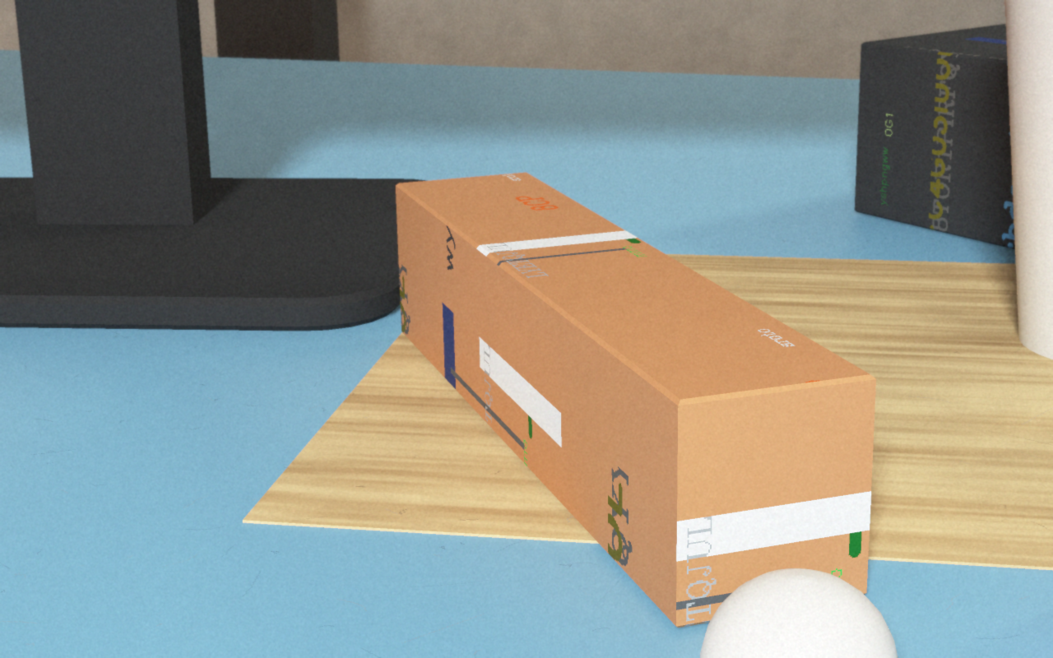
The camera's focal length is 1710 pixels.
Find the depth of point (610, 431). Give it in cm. 33.2 cm
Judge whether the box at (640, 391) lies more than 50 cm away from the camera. nope
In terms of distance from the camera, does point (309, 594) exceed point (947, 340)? nope
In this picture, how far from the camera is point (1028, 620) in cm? 31.3 cm
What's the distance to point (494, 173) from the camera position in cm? 70.6 cm
